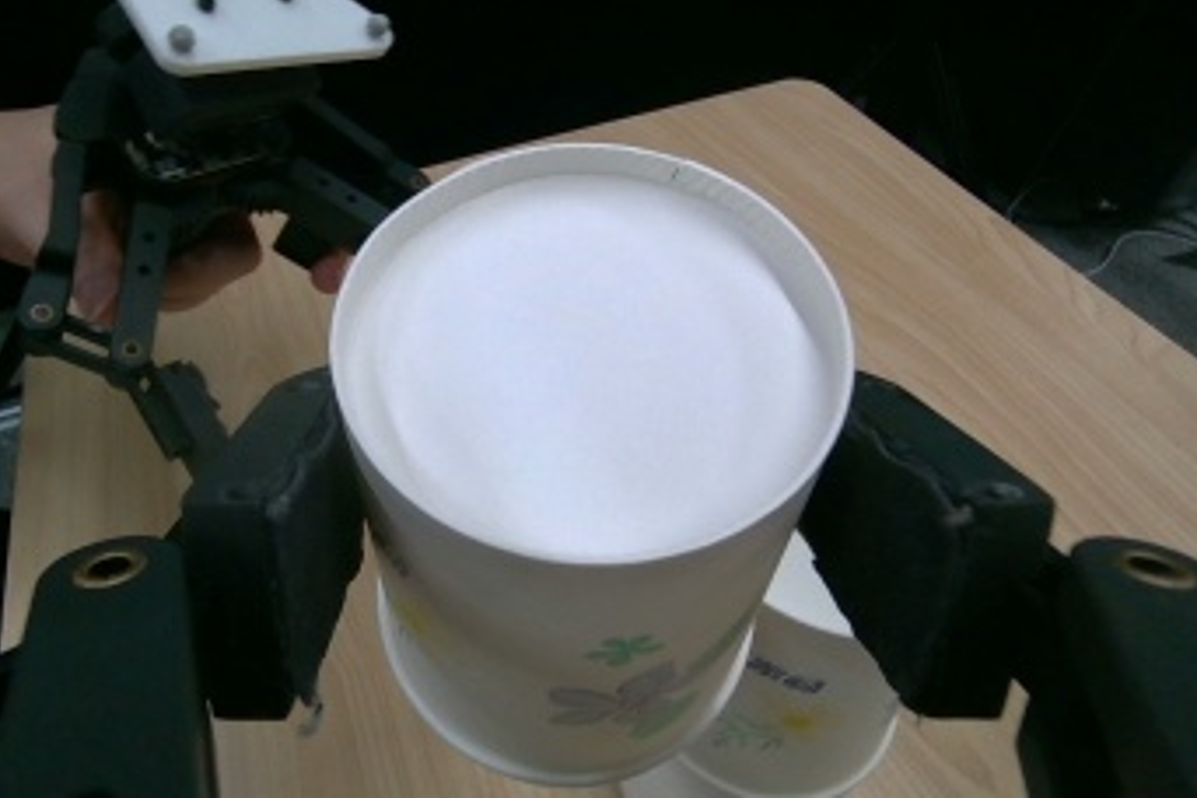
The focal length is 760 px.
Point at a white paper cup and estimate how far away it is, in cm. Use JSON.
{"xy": [593, 341], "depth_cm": 8.5}
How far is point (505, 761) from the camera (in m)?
0.11
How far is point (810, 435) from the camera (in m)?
0.08
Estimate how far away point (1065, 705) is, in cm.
6.4
